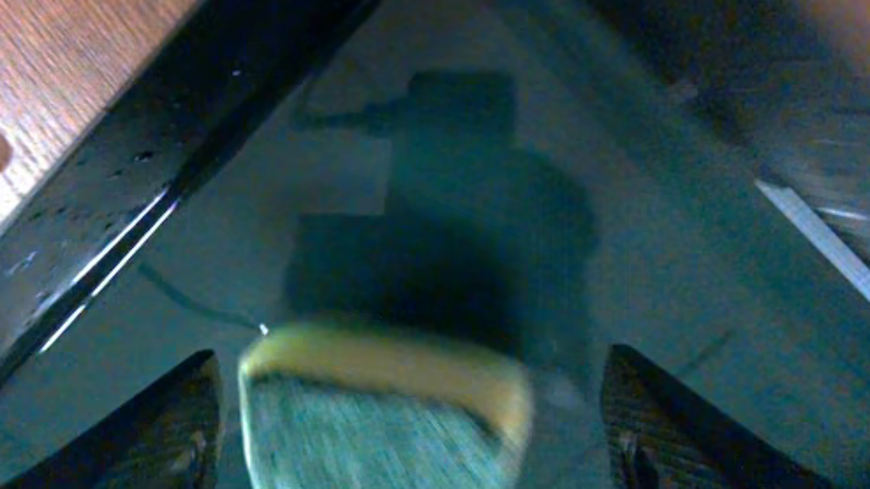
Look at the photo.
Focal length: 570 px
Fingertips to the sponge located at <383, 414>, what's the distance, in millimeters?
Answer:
Around 25 mm to the sponge located at <383, 414>.
